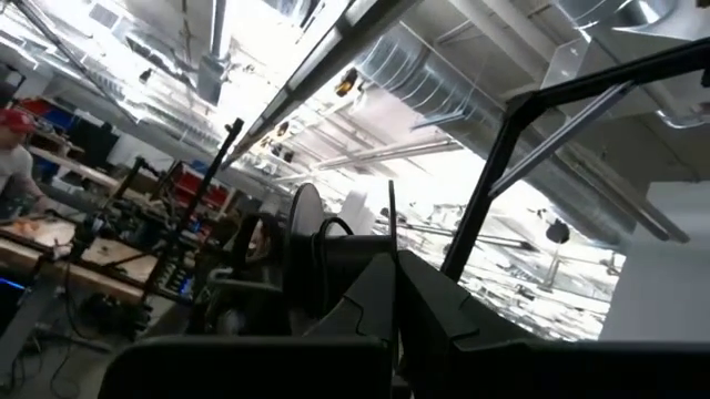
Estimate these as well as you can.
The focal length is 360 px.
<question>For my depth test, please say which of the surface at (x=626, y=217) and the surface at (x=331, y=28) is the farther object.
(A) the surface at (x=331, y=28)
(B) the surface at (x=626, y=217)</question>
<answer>B</answer>
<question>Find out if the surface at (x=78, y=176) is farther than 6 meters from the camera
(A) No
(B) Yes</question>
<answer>A</answer>
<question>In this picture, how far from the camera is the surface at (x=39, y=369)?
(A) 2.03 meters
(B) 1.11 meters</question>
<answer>A</answer>
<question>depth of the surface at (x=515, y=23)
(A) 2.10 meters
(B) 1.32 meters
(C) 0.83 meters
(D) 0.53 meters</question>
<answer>A</answer>
